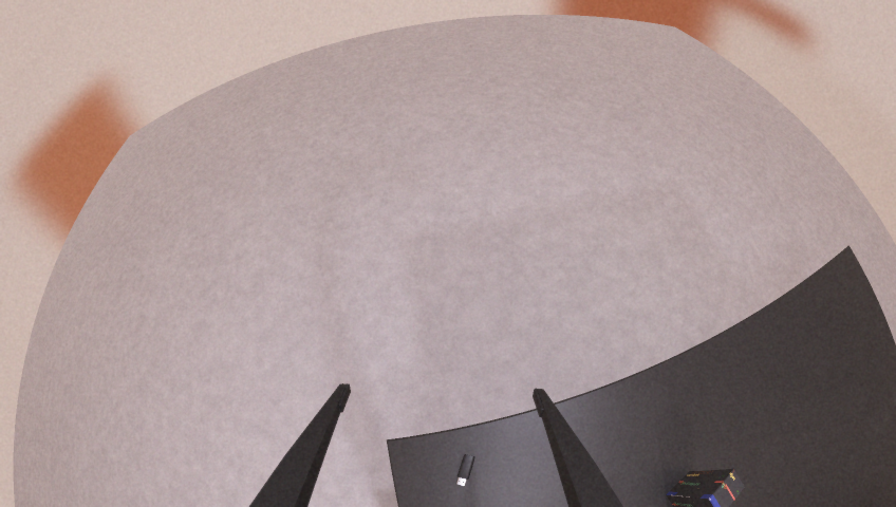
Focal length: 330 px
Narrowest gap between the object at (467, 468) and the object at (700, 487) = 19.8 centimetres
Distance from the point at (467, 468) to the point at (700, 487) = 21.5 centimetres
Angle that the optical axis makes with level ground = 55 degrees
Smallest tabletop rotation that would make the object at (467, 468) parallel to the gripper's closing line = 74 degrees
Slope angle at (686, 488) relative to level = 90 degrees
